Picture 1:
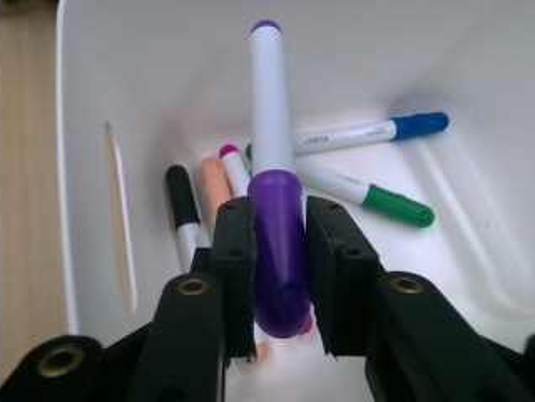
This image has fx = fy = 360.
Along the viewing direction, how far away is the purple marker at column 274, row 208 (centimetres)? 9.7 cm.
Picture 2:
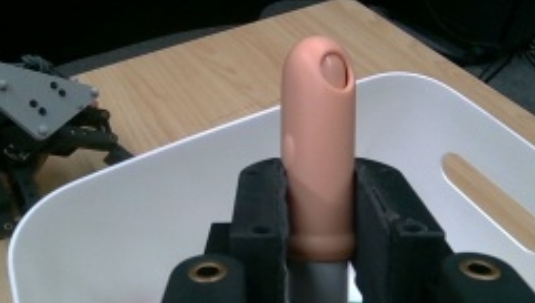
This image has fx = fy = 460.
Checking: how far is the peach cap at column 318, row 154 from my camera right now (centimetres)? 9.4 cm.
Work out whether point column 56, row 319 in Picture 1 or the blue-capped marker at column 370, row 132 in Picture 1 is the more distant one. The blue-capped marker at column 370, row 132 in Picture 1.
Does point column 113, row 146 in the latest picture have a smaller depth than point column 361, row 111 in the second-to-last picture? No.
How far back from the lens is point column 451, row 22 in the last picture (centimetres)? 161.9 cm.
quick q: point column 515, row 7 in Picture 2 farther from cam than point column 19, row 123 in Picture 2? Yes.
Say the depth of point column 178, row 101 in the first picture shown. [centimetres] 21.8 cm.
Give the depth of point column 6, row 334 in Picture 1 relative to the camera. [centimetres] 21.1 cm.
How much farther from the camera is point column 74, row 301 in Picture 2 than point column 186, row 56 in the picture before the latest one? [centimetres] 5.5 cm.
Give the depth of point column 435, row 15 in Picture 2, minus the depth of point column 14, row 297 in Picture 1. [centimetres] 139.5 cm.
